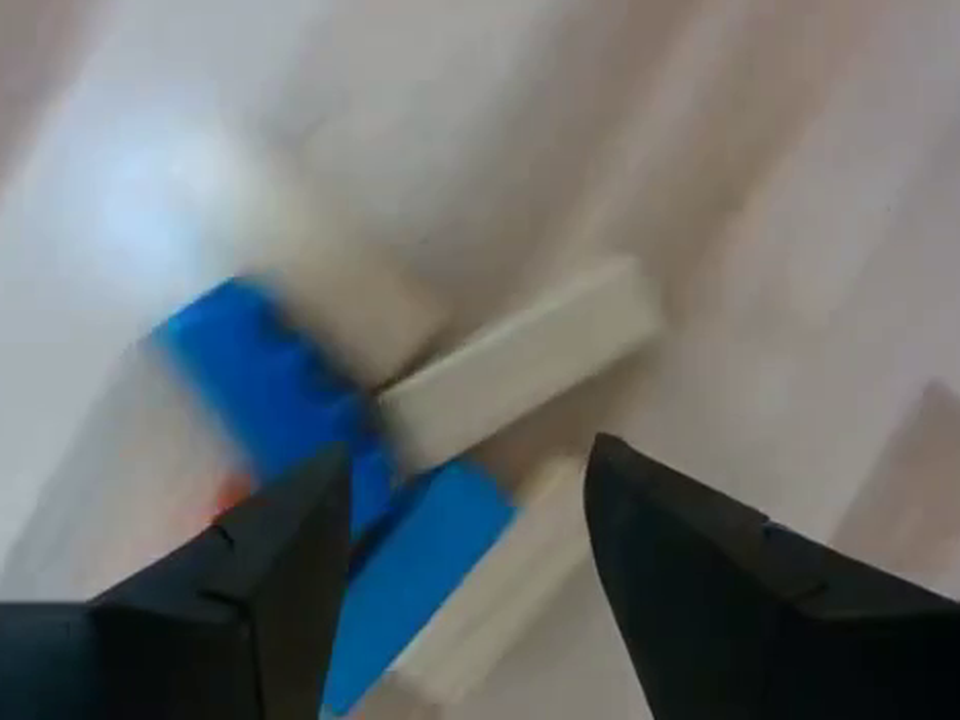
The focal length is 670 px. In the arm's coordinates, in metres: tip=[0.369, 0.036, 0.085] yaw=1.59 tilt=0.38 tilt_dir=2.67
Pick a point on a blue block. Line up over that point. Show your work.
Blue block: at (454, 511)
Spot straight below the gripper: (398, 426)
Gap right in the picture ~ 0.016 m
Gap up in the picture ~ -0.023 m
Picture right, in the arm's axes = (cos(yaw), sin(yaw)) = (cos(1.59), sin(1.59)) = (-0.019, 1.000)
Picture up, in the arm's axes = (-sin(yaw), cos(yaw)) = (-1.000, -0.019)
Move = gap right * picture right + gap up * picture up = 0.016 * (-0.019, 1.000) + (-0.023) * (-1.000, -0.019) = (0.023, 0.016) m
New position = tip + move = (0.369, 0.036) + (0.023, 0.016) = (0.392, 0.052) m
Length of the move = sqrt(0.023**2 + 0.016**2) = 0.028 m
Lined up to begin with (within 0.02 m)? 0.028 >= 0.02, so no
